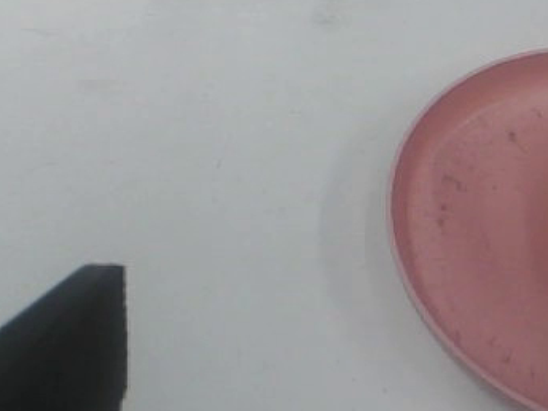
The straight-line distance between the gripper tips and the pink plate at <485, 166> is 308mm.
